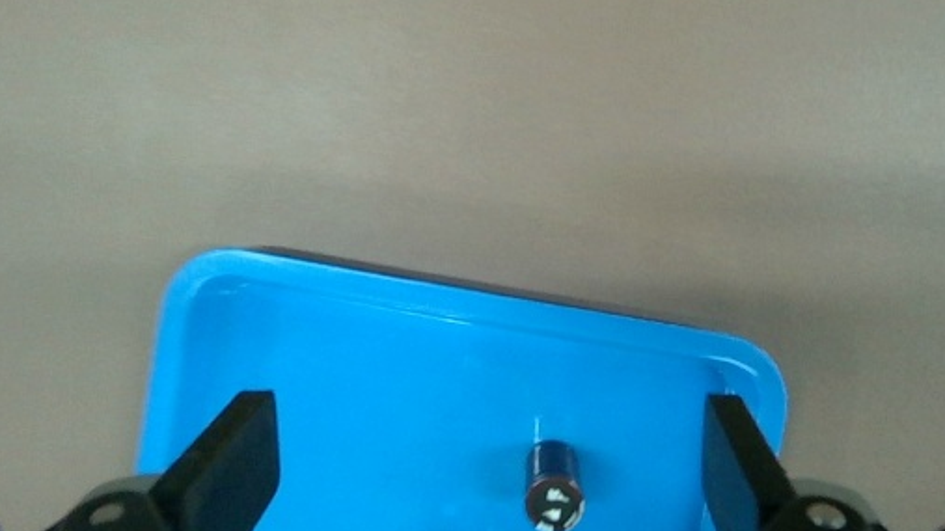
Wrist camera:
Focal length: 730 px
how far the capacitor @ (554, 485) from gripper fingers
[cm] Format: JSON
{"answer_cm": 22.1}
